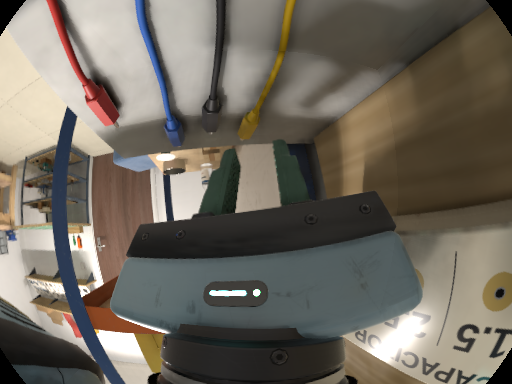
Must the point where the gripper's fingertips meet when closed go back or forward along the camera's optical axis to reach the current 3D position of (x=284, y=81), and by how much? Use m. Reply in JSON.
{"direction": "back", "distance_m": 0.043}

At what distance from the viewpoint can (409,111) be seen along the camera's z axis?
9.0 centimetres

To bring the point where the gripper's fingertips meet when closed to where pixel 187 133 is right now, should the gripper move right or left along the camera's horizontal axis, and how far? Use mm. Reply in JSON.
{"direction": "left", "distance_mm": 65}

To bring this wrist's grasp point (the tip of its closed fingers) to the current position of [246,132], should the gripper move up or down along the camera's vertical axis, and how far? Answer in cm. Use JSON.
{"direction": "up", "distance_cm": 2.1}

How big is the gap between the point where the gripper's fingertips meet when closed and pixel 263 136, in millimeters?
58

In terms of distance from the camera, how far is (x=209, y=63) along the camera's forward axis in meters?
0.081

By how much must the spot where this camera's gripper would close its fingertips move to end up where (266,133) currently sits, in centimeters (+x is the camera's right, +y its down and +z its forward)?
(1.1, -3.2, 4.1)

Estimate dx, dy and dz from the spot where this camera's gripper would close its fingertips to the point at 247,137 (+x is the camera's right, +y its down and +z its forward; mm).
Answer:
(-8, -19, 14)

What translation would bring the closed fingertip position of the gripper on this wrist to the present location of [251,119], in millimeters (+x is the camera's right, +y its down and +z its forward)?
(-4, -26, -12)

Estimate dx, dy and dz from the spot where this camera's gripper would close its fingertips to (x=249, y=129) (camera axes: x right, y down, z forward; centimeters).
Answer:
(-0.6, -2.2, -0.2)

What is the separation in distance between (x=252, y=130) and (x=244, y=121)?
1.2 centimetres

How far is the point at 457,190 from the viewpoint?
0.206ft

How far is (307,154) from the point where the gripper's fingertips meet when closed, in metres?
0.140

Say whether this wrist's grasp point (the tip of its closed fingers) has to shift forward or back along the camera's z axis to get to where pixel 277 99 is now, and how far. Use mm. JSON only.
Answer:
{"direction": "back", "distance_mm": 21}

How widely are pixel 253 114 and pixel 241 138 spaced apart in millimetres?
37

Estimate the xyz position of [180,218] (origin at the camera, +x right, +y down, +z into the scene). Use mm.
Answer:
(-743, 261, 1660)

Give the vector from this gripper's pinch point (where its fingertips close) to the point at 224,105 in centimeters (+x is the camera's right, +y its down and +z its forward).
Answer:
(-2.4, -3.5, -2.3)

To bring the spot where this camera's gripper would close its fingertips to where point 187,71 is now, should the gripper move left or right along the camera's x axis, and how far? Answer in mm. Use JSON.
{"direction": "left", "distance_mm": 39}

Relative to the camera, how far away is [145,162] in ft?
4.167
